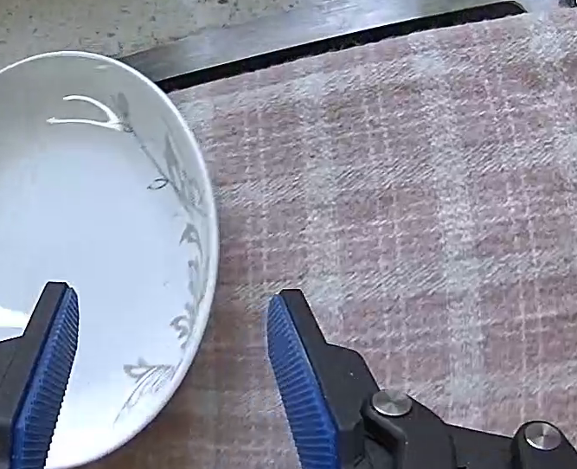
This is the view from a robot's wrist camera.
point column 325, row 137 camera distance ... 20 cm
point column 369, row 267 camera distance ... 19 cm
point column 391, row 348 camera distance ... 18 cm
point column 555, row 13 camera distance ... 18 cm
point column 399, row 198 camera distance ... 19 cm
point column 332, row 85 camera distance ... 20 cm
